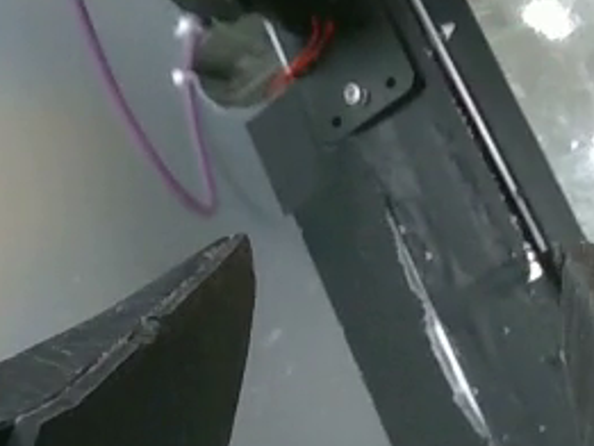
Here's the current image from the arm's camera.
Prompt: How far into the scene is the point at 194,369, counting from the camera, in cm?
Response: around 11.9 centimetres

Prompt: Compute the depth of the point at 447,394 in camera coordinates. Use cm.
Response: around 45.8 centimetres

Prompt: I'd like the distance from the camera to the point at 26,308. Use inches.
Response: around 26.6 inches

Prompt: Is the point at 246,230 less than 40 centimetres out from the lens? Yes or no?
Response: no

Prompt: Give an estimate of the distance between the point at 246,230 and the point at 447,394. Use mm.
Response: around 162 millimetres

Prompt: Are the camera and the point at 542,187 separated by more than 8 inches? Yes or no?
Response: yes

